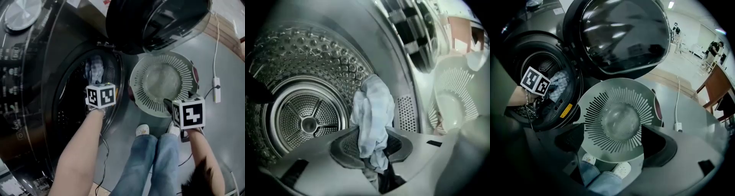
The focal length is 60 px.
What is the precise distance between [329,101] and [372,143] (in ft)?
1.28

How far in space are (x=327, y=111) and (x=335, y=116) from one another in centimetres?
6.6

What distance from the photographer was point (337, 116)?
0.37 metres

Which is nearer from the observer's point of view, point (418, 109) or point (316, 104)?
point (418, 109)

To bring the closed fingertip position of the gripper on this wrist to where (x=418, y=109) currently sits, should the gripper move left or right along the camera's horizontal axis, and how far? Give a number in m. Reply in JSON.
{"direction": "right", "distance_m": 0.107}

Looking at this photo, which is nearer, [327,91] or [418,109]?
[418,109]

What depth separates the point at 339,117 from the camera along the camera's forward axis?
378 millimetres

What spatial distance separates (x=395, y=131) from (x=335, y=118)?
408mm

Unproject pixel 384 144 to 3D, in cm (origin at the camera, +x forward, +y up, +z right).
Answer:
(7.5, -7.5, 2.4)

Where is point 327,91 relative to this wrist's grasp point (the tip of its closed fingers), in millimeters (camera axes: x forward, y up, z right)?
(223, 94, -280)

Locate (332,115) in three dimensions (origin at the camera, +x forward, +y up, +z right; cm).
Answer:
(35.6, -12.0, -25.0)

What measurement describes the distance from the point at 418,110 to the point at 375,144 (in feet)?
0.39

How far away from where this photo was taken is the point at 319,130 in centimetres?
26.7

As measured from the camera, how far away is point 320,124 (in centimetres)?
28.3

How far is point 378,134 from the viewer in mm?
79

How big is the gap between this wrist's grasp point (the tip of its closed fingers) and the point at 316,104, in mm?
391

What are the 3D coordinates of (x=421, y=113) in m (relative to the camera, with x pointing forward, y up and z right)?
(0.104, -0.037, 0.123)

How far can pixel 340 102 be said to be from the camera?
14.92 inches

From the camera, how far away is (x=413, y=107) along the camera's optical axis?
0.368 ft

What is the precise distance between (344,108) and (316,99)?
203 mm

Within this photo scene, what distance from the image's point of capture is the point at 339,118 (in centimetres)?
37.7

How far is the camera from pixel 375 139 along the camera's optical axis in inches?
3.05

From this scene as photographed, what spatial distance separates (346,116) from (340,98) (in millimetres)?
137
